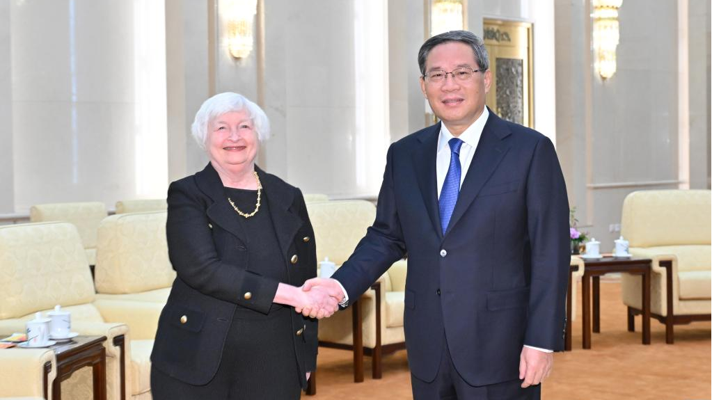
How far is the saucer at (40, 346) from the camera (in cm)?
372.3
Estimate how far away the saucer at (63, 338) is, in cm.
385.5
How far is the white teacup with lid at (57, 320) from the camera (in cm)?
387.7
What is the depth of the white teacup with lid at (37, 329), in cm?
372.5
